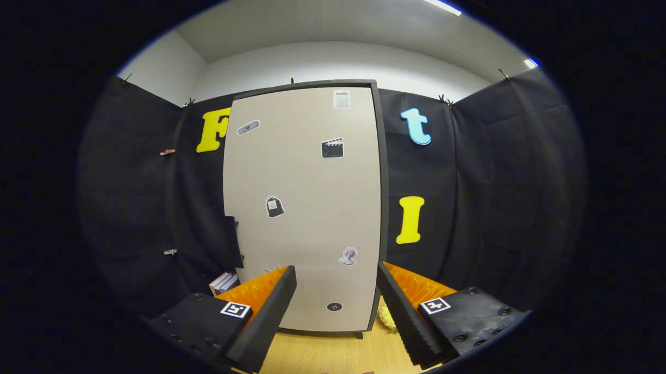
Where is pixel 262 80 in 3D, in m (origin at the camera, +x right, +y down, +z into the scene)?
(-0.501, -0.878, 0.978)

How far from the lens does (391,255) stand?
3.023 feet

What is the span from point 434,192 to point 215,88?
180.3 cm

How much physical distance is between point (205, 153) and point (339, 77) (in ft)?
3.391

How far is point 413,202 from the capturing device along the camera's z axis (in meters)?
0.903

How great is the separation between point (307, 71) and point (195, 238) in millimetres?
1474

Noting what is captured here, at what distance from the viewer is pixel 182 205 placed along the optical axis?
808mm

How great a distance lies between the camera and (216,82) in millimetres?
984

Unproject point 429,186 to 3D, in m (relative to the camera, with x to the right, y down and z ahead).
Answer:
(0.548, -0.007, 0.904)

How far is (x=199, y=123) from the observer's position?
0.901 m

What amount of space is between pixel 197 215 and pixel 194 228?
103 millimetres

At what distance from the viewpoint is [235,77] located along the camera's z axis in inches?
38.79

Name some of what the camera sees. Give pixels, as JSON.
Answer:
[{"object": "dark handle", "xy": [234, 242]}, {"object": "tall shoe cabinet", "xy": [303, 206]}, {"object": "wooden floor", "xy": [330, 355]}]

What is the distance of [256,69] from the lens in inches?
38.87

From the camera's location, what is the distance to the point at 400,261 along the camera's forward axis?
0.918 m
